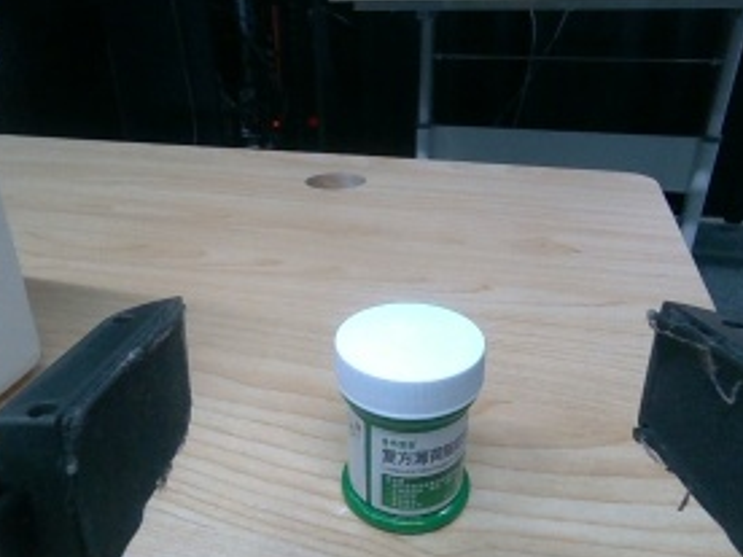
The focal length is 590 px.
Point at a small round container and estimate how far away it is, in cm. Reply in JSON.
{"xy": [407, 345], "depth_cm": 15.6}
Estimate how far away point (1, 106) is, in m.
2.042
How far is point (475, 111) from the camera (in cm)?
201.4
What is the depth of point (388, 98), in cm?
203.9
